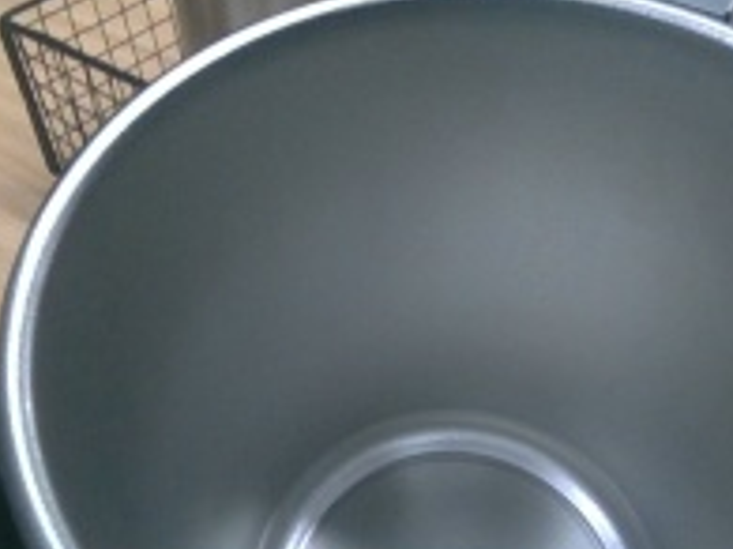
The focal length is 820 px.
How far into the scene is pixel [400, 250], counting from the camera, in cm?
approximately 10.5 cm
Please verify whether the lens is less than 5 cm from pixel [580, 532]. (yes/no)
no
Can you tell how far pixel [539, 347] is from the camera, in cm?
approximately 11.3 cm
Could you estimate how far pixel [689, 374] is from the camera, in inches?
approximately 3.9 in
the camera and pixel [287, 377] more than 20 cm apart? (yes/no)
no
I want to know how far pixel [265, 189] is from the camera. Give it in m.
approximately 0.093 m
